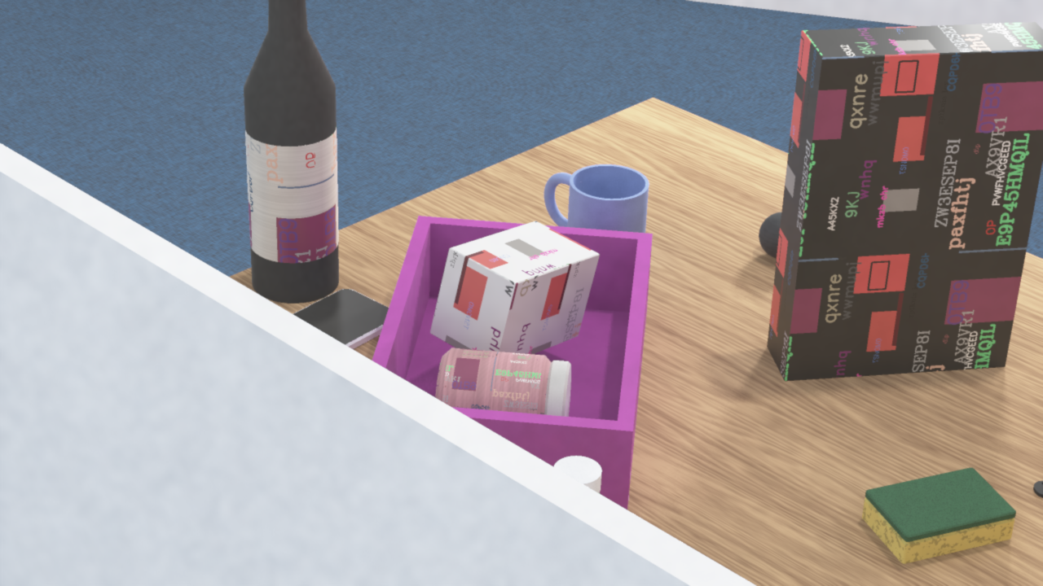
(1) Need depth of the sponge @ column 938, row 515 from the camera. I need it in centimetres. Reply in plain English.
Solution: From the look of it, the sponge @ column 938, row 515 is 142 cm from the camera.
(2) Distance of the box @ column 907, row 198 from the lens? I need it in centimetres. Reply in plain English.
Solution: The camera sees the box @ column 907, row 198 at a depth of 154 cm.
(3) Estimate the distance between the camera and the point at column 618, row 487. I need it in centimetres. Reply in plain English.
Solution: Relative to the camera, the point at column 618, row 487 sits at a depth of 144 cm.
(4) What depth would a depth sensor at the camera report for the point at column 956, row 396? I need it in centimetres. Reply in plain English.
Solution: The point at column 956, row 396 has a depth from the camera of 160 cm.
(5) If you measured straight from the sponge @ column 938, row 515 to the point at column 939, row 100 with a ruler, what would you get? I need it in centimetres. Reply in plain English.
Solution: The distance from the sponge @ column 938, row 515 to the point at column 939, row 100 is 32 cm.
(6) farther from camera: the point at column 794, row 288 or the point at column 501, row 102? Reply in plain English.
Solution: Comparing the point at column 501, row 102 and the point at column 794, row 288, the more distant object is the point at column 501, row 102.
(7) Camera distance of the point at column 939, row 100? I need it in centimetres. Reply in plain English.
Solution: Along the camera's viewing axis, the point at column 939, row 100 is 150 cm out.
(8) Please tell me the depth of the point at column 829, row 477 as seen from the camera. I need it in centimetres. Reply in plain English.
Solution: Looking through the camera, the point at column 829, row 477 is about 150 cm away.
